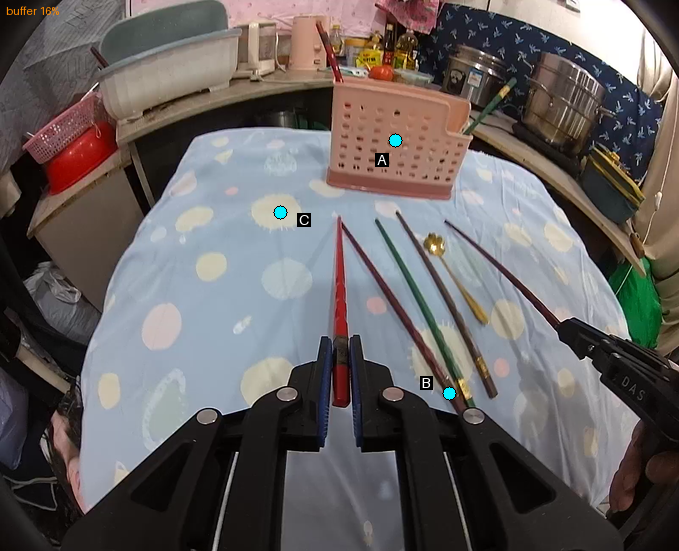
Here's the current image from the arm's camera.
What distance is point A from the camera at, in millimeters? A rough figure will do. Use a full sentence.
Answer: In camera coordinates, point A has a depth of 287mm.
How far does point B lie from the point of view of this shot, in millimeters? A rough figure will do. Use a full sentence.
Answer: By my estimate, point B is 184mm from the camera.
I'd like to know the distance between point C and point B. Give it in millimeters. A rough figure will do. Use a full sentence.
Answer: Measured in 3D, the distance from point C to point B is 261mm.
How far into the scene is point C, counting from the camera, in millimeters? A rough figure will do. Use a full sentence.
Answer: Point C is at a depth of 302mm.
